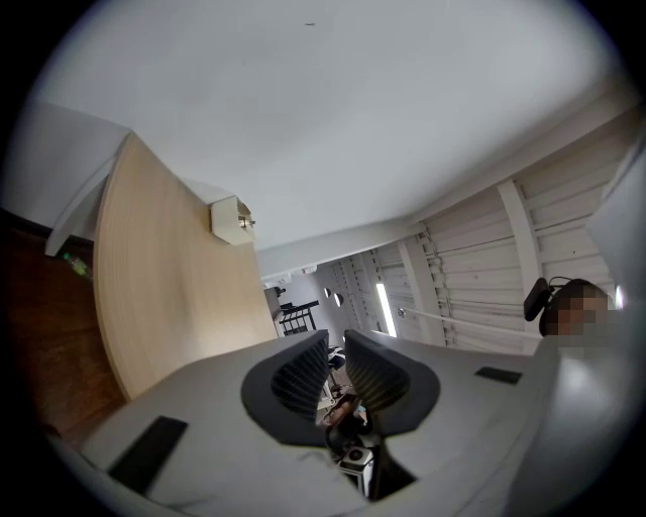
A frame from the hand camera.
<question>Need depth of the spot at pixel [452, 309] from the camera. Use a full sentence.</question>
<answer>Relative to the camera, the spot at pixel [452, 309] sits at a depth of 1.66 m.</answer>
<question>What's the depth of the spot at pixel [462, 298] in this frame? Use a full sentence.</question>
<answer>Looking through the camera, the spot at pixel [462, 298] is about 1.50 m away.</answer>
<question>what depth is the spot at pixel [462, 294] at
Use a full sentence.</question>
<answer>Measured from the camera, the spot at pixel [462, 294] is 1.49 m away.</answer>
